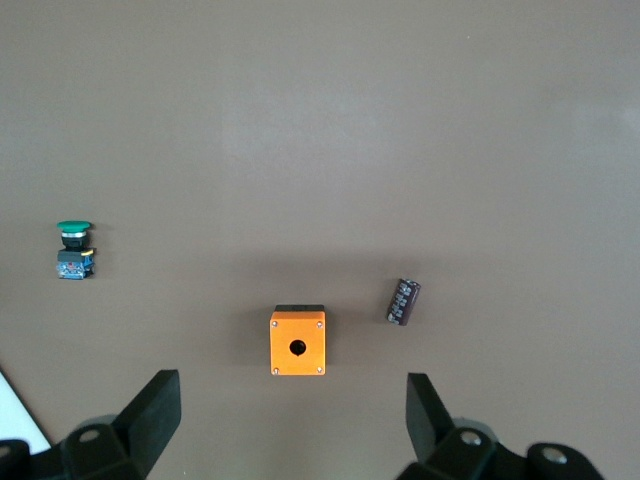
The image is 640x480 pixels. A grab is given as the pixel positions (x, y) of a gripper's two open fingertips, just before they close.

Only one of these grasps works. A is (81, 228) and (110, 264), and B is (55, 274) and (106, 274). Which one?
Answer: B

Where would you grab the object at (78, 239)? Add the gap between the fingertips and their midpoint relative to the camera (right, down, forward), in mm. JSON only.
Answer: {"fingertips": [[60, 247], [101, 251]], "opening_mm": 58, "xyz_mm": [-342, 11, 543]}

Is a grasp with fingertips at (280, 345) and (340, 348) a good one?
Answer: No

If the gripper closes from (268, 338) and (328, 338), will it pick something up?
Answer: Yes

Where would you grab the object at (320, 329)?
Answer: [[266, 337], [331, 337]]

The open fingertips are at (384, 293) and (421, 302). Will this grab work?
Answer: Yes

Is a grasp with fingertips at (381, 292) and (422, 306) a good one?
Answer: Yes

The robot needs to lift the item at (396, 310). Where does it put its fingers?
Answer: [[386, 294], [417, 304]]

